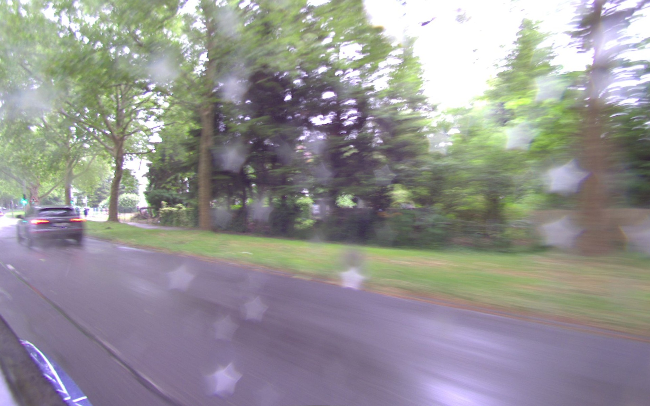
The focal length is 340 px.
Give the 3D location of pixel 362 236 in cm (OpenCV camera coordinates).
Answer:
(210, 166, 1676)

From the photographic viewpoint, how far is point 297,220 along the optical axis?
1944 centimetres

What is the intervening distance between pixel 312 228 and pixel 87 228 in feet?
33.3

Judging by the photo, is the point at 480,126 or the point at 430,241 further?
the point at 480,126

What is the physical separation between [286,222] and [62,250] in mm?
11328

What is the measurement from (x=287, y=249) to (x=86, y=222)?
29.5 ft

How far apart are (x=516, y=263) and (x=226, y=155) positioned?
14.2 m

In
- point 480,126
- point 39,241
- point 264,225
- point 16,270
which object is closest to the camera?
point 16,270

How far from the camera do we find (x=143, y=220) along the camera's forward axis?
38.1 metres

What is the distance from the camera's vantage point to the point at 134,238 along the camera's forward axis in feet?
46.9

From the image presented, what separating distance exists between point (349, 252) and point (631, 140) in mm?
14621

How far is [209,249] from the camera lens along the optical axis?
32.6 ft

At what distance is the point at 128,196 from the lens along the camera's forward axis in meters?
68.5

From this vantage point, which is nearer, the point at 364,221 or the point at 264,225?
the point at 364,221

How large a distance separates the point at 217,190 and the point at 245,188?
2846mm

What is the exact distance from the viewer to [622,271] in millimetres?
5582

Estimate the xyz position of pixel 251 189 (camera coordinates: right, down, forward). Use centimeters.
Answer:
(-545, -94, 2683)

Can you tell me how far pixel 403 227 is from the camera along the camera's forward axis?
14220mm

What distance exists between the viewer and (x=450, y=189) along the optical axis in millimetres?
15153

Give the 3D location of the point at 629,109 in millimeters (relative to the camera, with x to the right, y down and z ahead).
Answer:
(12942, -3737, 14118)

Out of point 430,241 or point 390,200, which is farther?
point 390,200

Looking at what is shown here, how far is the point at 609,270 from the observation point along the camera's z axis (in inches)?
224

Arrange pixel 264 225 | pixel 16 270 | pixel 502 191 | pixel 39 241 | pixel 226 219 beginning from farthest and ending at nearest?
1. pixel 226 219
2. pixel 264 225
3. pixel 502 191
4. pixel 39 241
5. pixel 16 270
